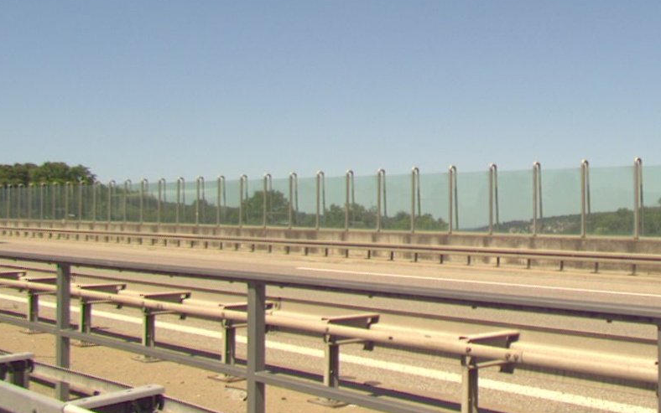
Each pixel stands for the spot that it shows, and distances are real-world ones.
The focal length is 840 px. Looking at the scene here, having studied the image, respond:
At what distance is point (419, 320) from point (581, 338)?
2.79 meters

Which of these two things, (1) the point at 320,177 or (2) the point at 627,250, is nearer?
(2) the point at 627,250

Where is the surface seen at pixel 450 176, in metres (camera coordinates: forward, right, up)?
(31.20, 4.55, 1.11)

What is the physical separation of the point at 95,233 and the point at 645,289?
3968 cm

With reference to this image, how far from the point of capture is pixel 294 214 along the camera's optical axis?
128 ft

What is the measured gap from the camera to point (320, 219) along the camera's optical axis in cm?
3711

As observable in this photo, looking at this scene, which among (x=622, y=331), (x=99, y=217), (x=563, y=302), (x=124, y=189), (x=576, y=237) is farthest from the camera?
(x=99, y=217)

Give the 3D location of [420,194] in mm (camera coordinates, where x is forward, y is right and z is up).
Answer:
(32572, 3562, 446)

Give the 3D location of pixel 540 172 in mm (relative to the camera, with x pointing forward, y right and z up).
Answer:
(28064, 7227, 1127)

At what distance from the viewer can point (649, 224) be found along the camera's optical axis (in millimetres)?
25063

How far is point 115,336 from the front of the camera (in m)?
10.0

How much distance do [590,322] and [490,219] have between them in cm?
1695

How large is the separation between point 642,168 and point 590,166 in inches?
78.4

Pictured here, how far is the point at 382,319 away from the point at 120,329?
389 centimetres

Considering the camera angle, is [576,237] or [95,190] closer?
[576,237]

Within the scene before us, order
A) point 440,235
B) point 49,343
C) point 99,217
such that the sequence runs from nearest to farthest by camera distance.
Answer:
point 49,343
point 440,235
point 99,217

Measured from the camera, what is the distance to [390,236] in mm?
33547

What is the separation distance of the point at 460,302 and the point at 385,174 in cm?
1822

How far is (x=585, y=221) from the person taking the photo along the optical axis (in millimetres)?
26367

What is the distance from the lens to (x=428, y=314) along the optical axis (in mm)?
13665

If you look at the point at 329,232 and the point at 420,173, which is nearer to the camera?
the point at 420,173

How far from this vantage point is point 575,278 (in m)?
24.6

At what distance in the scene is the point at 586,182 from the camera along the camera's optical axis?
86.6ft
